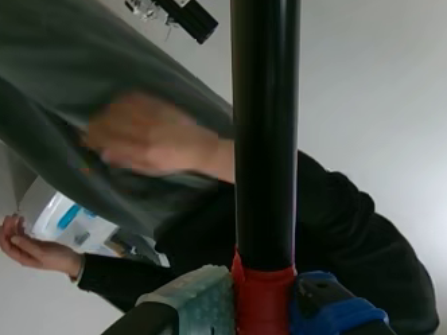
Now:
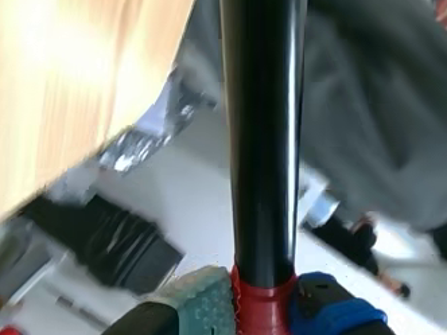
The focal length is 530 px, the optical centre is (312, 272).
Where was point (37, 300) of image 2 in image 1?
out of view
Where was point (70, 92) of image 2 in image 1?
out of view
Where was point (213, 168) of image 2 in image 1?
out of view
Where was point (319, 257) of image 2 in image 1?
[96, 311]
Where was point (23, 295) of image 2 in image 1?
out of view
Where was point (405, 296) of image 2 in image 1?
out of view
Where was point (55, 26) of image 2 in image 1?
out of view
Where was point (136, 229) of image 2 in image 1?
out of view
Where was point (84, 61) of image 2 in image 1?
out of view
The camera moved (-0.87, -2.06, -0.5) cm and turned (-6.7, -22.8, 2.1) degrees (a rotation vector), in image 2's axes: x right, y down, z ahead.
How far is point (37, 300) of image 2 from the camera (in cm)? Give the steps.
Same point in image 1: out of view, so can't triangulate
Estimated depth ~ 212.9 cm
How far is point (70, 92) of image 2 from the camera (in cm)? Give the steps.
Same point in image 1: out of view, so can't triangulate
Estimated depth ~ 30.9 cm
